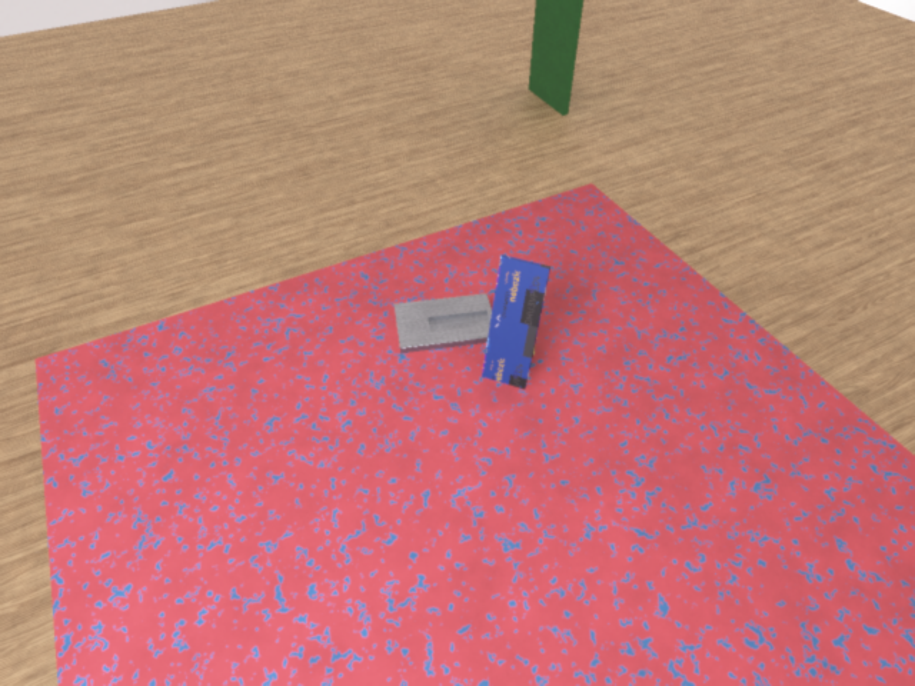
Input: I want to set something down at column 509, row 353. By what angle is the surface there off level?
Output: 71°
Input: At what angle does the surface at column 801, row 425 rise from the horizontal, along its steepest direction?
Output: 0°
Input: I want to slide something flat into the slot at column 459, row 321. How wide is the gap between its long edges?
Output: 3.5 cm
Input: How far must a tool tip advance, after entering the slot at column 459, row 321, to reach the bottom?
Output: 0.8 cm
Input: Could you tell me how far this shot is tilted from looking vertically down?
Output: 43°
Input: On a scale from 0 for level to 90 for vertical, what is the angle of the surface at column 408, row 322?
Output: 0°
